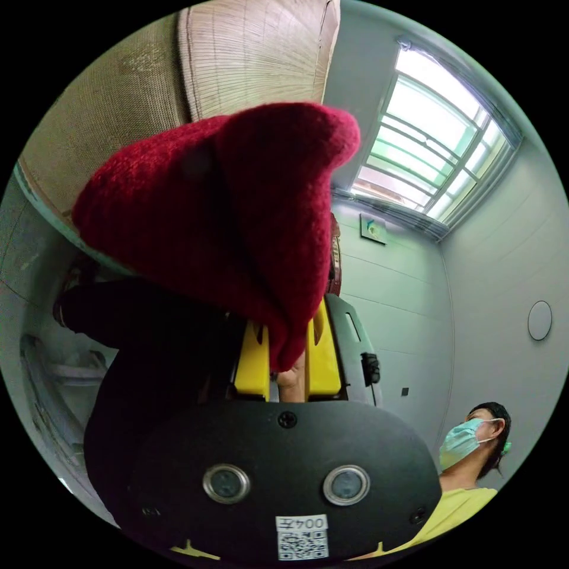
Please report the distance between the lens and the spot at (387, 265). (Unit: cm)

239 centimeters

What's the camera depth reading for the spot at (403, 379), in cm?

185 centimeters

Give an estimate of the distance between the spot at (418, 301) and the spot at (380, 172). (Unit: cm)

222 centimeters

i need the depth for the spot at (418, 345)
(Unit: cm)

200 centimeters

